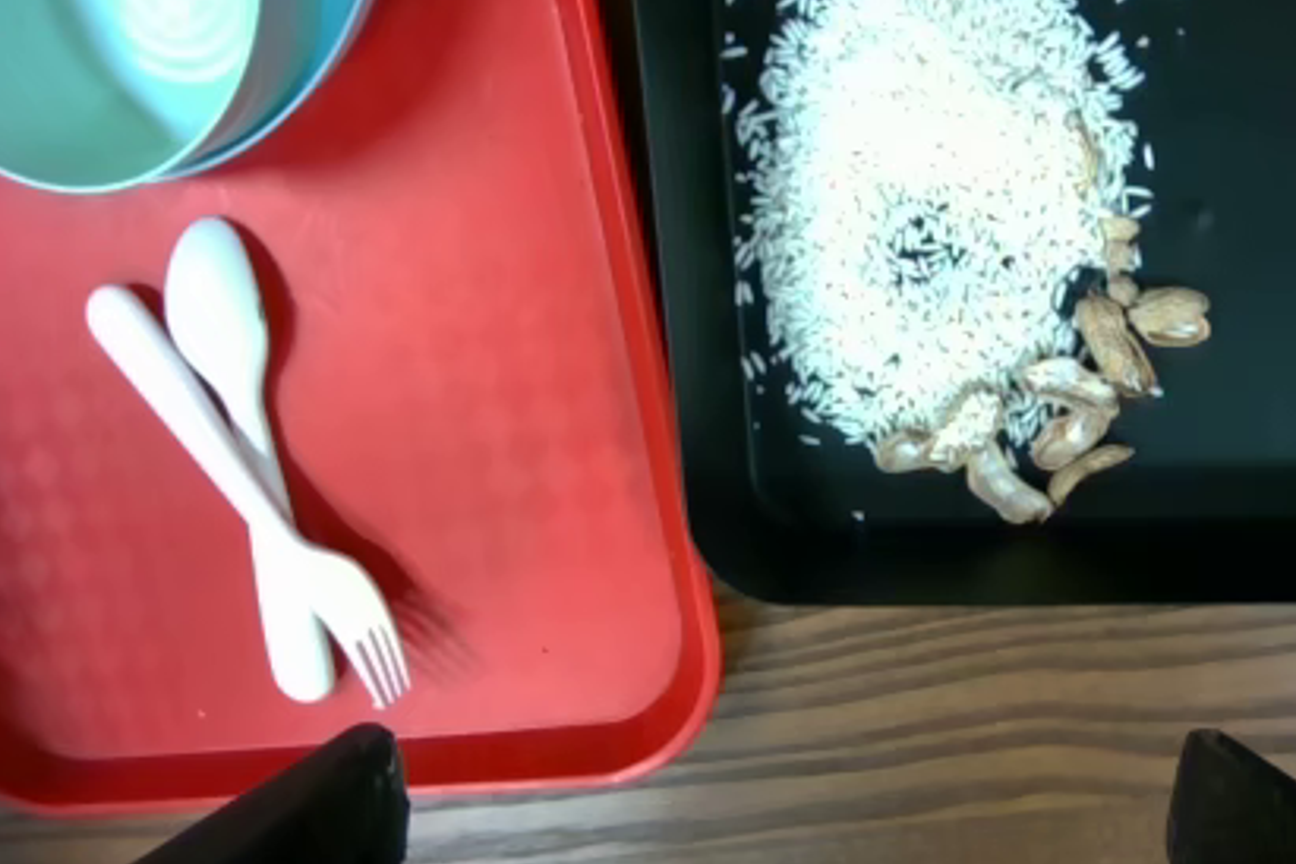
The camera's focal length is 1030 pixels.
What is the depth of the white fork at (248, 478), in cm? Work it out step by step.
Real size ≈ 15.8 cm
Endpoints: (101, 287), (408, 687)
Size in the image = √((408 − 101)² + (687 − 287)²) = 504 px
Distance = focal length × real size / size in the image = 1030 × 15.8 / 504 = 32.3 cm
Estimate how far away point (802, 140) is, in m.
0.27
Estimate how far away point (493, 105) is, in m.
0.29
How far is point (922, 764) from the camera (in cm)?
31.8
